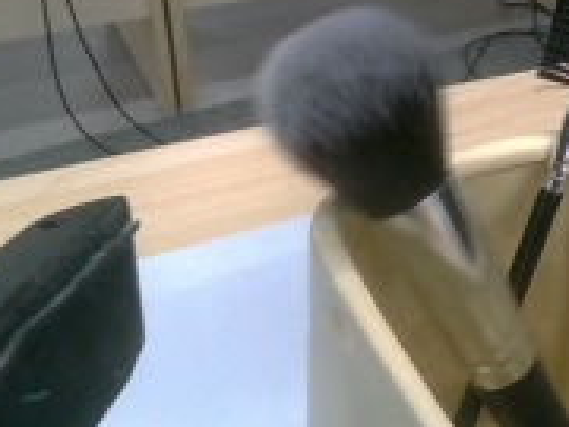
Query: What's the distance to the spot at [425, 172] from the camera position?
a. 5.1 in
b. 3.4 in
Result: a
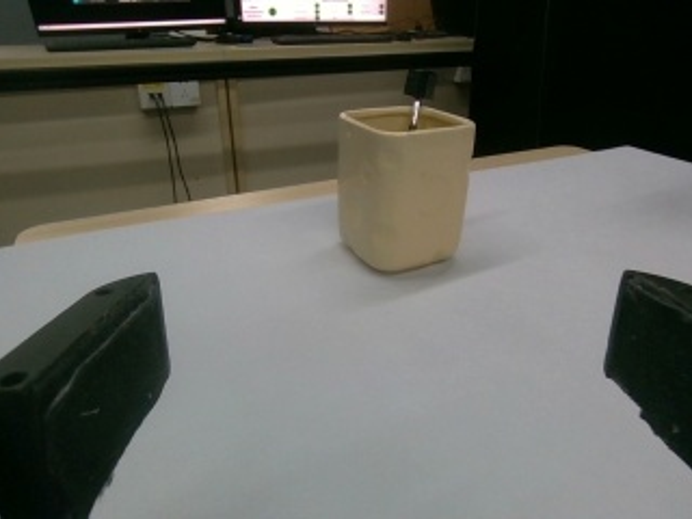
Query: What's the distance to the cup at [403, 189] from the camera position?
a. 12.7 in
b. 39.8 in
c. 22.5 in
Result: a
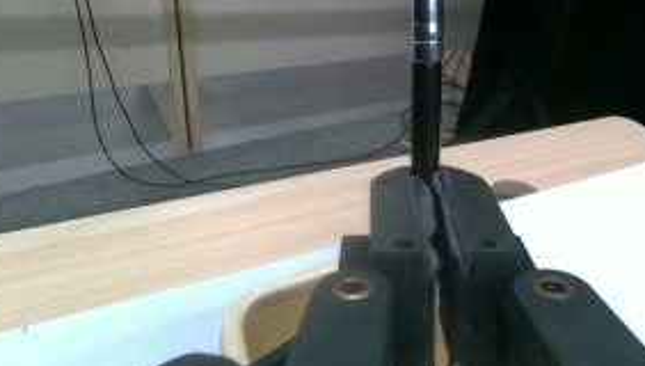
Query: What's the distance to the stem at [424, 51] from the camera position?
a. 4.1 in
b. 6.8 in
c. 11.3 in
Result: a
